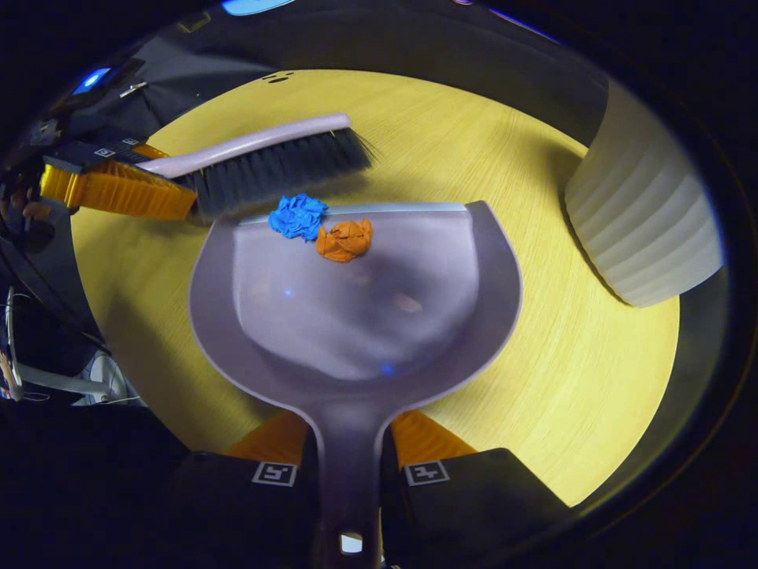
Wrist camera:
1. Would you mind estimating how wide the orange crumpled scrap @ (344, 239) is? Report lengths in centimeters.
Maybe 3.8cm.
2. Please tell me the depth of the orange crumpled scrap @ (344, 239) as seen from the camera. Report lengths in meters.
Roughly 0.170m from the viewpoint.
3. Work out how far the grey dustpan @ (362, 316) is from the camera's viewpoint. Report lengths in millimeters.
Close to 161mm.
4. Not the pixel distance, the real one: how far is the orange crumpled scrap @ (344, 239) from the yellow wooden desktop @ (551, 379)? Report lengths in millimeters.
Close to 196mm.
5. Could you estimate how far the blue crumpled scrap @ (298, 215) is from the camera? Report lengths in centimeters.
17.5cm from the camera.
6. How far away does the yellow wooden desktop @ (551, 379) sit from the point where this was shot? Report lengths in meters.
I'd estimate 0.132m.
